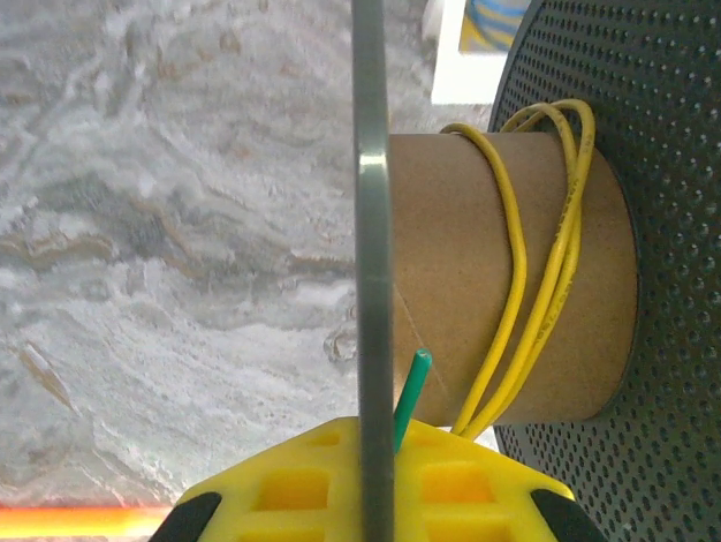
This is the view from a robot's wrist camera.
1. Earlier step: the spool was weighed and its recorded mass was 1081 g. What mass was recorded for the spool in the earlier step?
1081 g
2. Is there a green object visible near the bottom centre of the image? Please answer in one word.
Yes
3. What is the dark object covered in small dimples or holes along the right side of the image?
It is the flange of a spool.
4. Pixel (696, 103) or pixel (165, 307), farther from camera?
pixel (165, 307)
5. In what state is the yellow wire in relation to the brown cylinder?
Loosely wound around it
